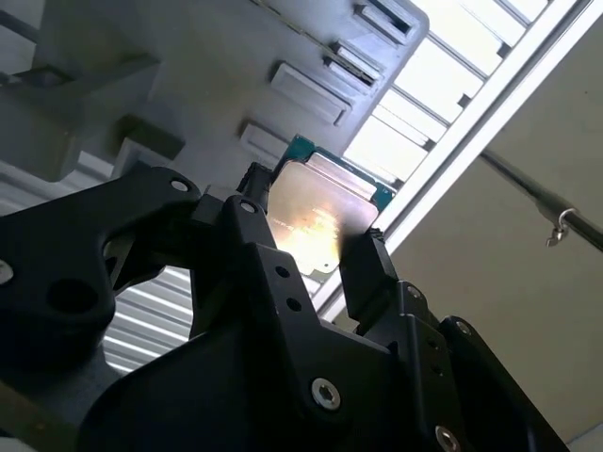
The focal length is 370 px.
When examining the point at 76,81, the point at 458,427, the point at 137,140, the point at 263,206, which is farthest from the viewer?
the point at 137,140

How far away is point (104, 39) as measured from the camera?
24.3 centimetres

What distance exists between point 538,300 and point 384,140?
5.123ft

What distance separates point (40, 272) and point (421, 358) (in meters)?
0.077

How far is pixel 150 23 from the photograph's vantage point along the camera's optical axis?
0.784ft

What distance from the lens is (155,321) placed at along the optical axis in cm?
38.4

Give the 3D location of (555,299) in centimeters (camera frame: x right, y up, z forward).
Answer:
(104.3, -30.6, 151.1)

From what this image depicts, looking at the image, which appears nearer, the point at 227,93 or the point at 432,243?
the point at 227,93

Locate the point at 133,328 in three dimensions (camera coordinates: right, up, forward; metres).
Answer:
(-0.175, -0.108, 0.387)

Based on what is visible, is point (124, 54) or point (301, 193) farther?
point (124, 54)

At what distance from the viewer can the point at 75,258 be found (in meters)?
0.068

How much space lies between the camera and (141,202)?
0.091 meters

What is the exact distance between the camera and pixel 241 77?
258mm

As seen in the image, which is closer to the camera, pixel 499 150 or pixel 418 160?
pixel 418 160

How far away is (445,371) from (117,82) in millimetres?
196

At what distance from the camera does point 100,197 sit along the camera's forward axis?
8.5 cm

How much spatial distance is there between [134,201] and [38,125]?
0.077 meters

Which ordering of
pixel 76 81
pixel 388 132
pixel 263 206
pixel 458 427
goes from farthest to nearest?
1. pixel 388 132
2. pixel 76 81
3. pixel 263 206
4. pixel 458 427

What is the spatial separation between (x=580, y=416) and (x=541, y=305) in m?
1.027

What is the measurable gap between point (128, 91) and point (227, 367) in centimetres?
19.6

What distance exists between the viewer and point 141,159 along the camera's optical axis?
0.888 feet

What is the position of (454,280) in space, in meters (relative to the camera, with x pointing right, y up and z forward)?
(0.596, -0.213, 1.439)

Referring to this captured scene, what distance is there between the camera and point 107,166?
0.294 metres
